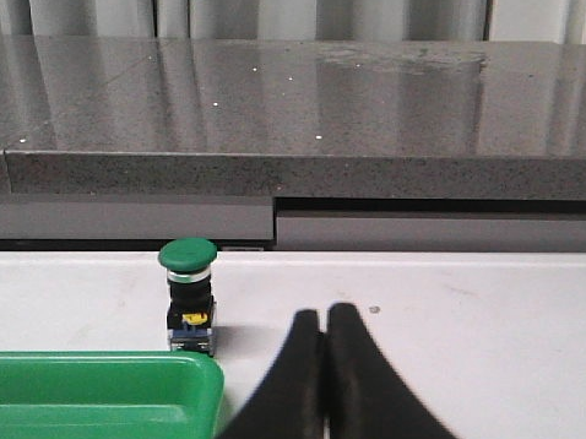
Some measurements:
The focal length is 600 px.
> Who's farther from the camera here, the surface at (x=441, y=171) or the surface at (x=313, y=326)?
It would be the surface at (x=441, y=171).
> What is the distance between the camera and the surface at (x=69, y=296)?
I'd estimate 50.5 cm.
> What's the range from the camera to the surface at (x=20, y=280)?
Estimated at 52.7 cm.
